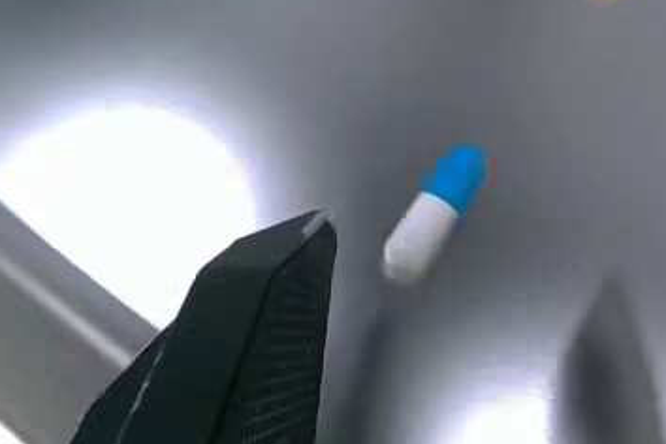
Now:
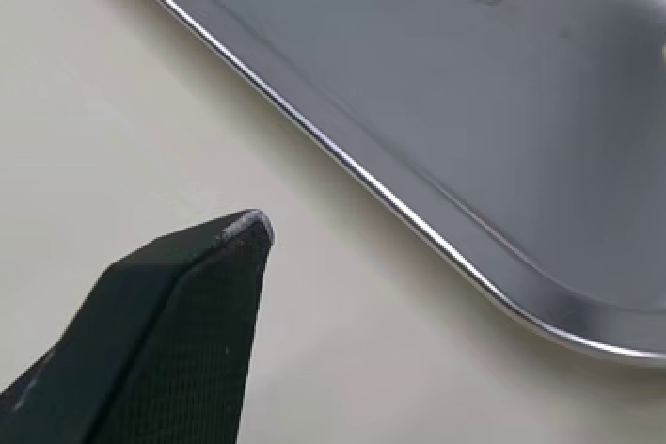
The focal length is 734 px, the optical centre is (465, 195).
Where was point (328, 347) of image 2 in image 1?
out of view
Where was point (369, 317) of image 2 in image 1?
out of view
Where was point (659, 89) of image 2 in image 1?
[592, 82]
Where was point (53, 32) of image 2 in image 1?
out of view
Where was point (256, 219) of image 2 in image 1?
on the gripper
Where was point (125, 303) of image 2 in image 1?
on the gripper
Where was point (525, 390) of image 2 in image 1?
out of view
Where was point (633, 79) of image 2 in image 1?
[547, 67]
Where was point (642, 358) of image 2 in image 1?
out of view
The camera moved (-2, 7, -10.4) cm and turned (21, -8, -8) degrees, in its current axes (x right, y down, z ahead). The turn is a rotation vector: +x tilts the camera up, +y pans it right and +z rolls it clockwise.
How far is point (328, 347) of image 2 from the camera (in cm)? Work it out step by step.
Same point in image 1: out of view, so can't triangulate
Depth ~ 16.2 cm
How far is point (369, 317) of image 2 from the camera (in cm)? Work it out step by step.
Same point in image 1: out of view, so can't triangulate
Depth ~ 16.8 cm
